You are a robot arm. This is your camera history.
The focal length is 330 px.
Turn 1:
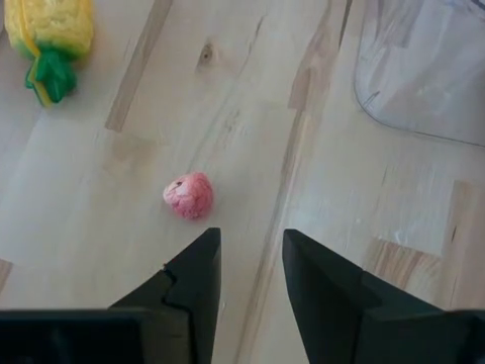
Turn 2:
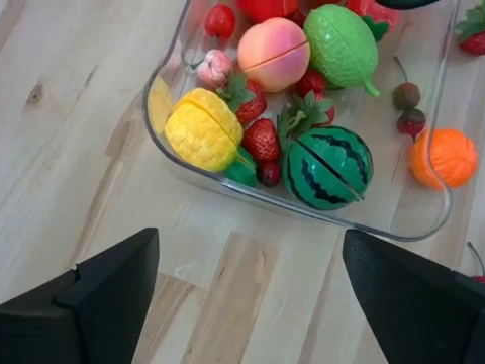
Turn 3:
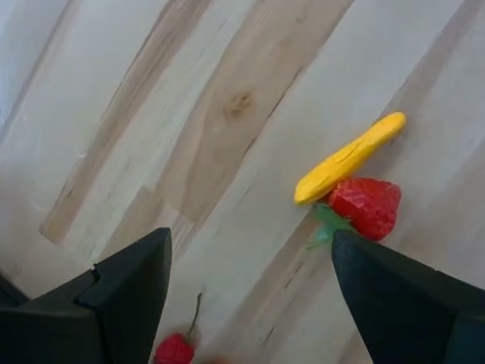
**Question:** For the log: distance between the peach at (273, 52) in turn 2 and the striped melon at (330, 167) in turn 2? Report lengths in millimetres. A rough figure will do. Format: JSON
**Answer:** {"estimate_mm": 89}

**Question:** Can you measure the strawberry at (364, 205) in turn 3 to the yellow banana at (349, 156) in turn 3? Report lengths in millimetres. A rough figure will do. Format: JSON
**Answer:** {"estimate_mm": 27}

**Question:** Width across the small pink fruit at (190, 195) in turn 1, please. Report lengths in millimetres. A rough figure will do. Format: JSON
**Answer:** {"estimate_mm": 26}

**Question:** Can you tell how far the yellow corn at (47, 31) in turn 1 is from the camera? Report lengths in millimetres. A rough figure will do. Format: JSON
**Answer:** {"estimate_mm": 184}

